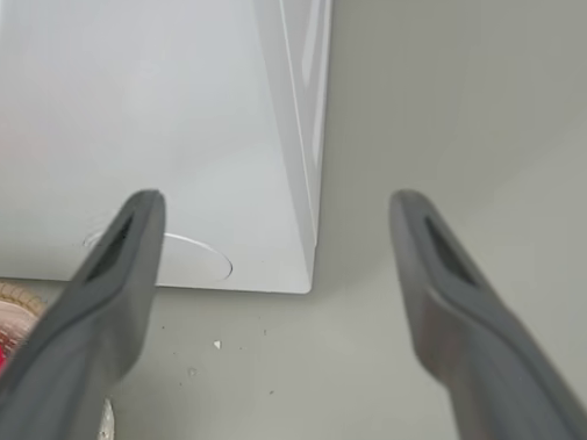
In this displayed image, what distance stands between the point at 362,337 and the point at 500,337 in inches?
16.53

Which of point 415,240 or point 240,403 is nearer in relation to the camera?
point 415,240

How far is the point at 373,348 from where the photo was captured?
486 mm

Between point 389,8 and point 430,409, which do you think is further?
point 389,8

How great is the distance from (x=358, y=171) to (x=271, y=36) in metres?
0.33

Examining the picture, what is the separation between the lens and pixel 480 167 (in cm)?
56.1

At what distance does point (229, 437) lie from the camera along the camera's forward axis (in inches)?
18.25

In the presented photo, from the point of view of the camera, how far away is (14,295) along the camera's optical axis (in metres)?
0.37

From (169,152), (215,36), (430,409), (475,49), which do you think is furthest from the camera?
(475,49)

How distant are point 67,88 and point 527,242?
1.346 feet

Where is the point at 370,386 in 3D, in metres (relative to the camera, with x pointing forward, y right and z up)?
(0.471, 0.061, -0.132)

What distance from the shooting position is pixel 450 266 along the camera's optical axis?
3.69 inches

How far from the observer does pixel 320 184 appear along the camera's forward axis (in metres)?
0.56

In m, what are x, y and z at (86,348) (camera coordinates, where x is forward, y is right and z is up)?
(0.077, -0.028, -0.017)

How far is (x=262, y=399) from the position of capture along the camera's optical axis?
0.47 m

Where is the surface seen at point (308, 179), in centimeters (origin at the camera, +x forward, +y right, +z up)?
(42.1, 1.1, 3.1)

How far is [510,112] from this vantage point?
589 millimetres

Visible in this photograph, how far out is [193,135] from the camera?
300 millimetres

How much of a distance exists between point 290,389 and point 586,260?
27.6 centimetres

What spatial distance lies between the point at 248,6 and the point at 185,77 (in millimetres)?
53

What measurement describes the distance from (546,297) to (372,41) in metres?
0.34

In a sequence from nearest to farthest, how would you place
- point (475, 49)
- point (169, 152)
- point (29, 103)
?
point (29, 103)
point (169, 152)
point (475, 49)

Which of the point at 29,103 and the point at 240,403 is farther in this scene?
the point at 240,403
